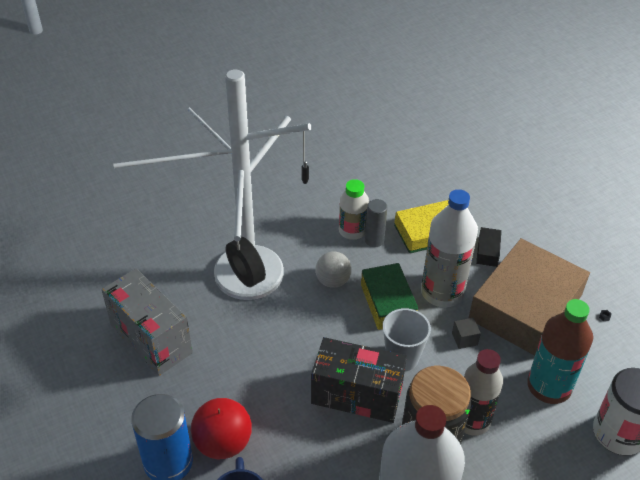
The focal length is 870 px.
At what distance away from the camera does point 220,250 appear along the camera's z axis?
1440 mm

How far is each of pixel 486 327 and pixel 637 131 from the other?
59.7cm

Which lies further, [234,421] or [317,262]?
[317,262]

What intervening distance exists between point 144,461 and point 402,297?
0.455 metres

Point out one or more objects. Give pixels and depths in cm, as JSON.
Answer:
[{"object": "bottle", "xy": [561, 354], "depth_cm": 116.1}, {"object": "block", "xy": [466, 333], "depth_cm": 129.0}]

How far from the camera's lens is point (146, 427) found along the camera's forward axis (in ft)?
3.512

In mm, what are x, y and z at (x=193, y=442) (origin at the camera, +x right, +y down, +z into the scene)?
(-174, 279, 1194)

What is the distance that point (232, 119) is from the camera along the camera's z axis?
1.158 m

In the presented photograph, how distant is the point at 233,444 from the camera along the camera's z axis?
113.4cm

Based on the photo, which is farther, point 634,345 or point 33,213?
point 33,213

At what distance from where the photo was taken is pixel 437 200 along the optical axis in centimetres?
152.9

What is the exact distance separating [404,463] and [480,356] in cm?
26.8

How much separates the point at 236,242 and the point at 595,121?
0.892 m

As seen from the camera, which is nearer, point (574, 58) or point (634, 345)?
point (634, 345)

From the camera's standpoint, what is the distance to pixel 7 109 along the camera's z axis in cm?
168.8

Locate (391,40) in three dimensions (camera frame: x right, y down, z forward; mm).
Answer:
(154, -430, 1866)

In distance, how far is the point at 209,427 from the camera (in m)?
1.131

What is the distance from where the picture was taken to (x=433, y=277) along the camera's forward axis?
132.5 cm
